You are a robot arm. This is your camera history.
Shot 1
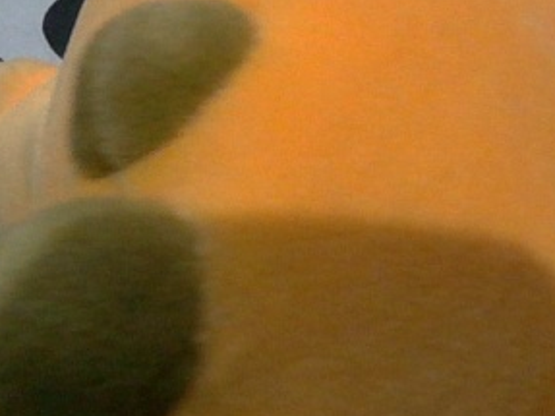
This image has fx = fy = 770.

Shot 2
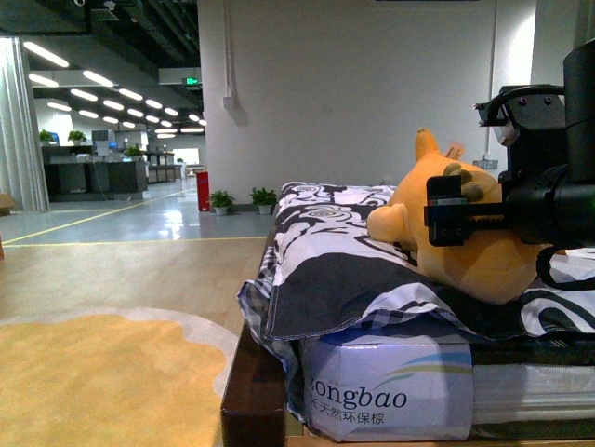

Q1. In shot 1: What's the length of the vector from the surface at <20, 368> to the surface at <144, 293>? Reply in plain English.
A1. The distance from the surface at <20, 368> to the surface at <144, 293> is 0.010m.

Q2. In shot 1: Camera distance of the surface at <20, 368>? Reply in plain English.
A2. From where the picture was taken, the surface at <20, 368> is about 0.061m away.

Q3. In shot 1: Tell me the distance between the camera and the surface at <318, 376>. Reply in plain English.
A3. The distance from the camera to the surface at <318, 376> comes out to 0.063m.

